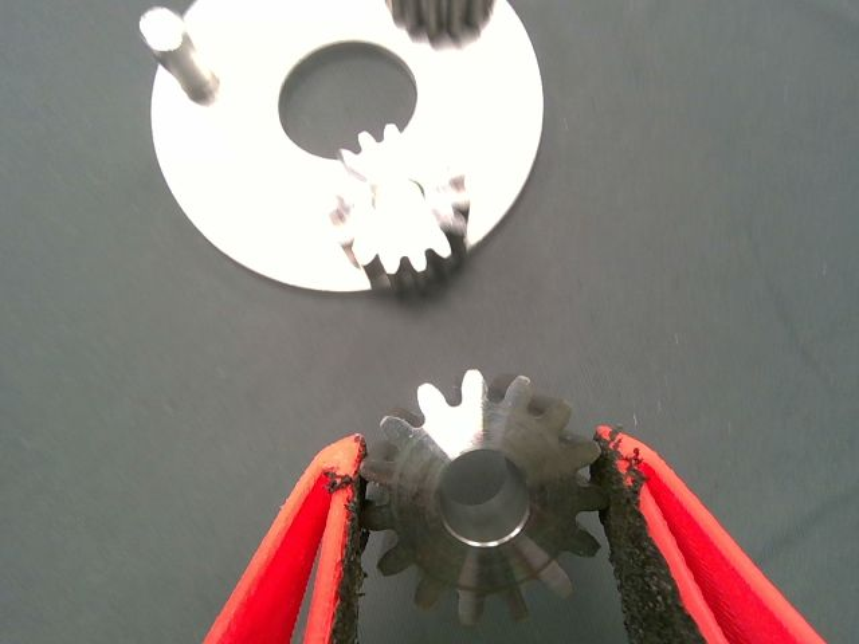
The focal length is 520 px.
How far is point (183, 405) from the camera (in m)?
0.169
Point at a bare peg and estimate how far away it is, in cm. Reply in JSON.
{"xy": [173, 46], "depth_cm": 16.5}
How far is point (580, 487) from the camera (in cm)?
8.5
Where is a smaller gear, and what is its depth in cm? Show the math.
Pixel: (477, 503)
Endpoints: (467, 373), (493, 593)
Apparent size = sqrt((493 - 467)**2 + (593 - 373)**2) = 222 px
Physical size ~ 3.5 cm
Distance = focal length * physical size / apparent size = 520 * 3.5 / 222 = 8.2 cm
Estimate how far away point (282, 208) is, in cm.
18.1
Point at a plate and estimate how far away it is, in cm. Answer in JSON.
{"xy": [242, 201], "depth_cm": 18.2}
